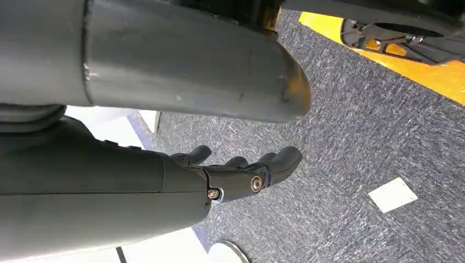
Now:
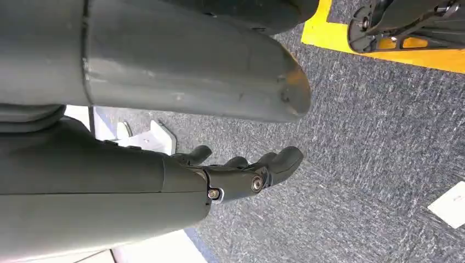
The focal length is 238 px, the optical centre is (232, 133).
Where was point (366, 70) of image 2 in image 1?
[350, 65]
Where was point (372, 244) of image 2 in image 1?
[319, 214]
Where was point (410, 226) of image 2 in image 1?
[352, 206]
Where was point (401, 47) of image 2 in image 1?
[384, 51]
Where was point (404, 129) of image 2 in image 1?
[368, 125]
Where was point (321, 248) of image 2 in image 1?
[278, 211]
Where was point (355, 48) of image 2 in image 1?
[345, 41]
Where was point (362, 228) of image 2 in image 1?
[314, 201]
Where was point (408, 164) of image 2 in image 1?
[363, 156]
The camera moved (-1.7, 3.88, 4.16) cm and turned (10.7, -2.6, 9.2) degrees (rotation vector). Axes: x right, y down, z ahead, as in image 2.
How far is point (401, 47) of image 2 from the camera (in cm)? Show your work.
Match in image 1: (384, 51)
Lens distortion: small
Without the rotation = (384, 51) rotated by (-10.7, 2.6, -9.2) degrees = (379, 73)
Parallax in y = 73 − 47 = 26 px
Pixels from centre = 73 − 133 = -60 px
Depth = (focal length × move down − pixels from centre × move ahead) / parallax = (238 × 3.88 − (-60) × 4.16) / 26 = (923.44 − (-249.6)) / 26 = 1173.04 / 26 = 45.1 cm
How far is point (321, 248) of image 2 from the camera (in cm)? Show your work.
Match in image 1: (278, 211)
Lens distortion: small
Without the rotation = (278, 211) rotated by (-10.7, 2.6, -9.2) degrees = (310, 255)
Parallax in x = 310 − 321 = -11 px
Pixels from centre = 310 − 232 = 78 px
Depth = (focal length × move right − pixels from centre × move ahead) / parallax = (238 × (-1.7) − 78 × 4.16) / (-11) = (-404.6 − 324.48) / (-11) = -729.08 / (-11) = 66.3 cm
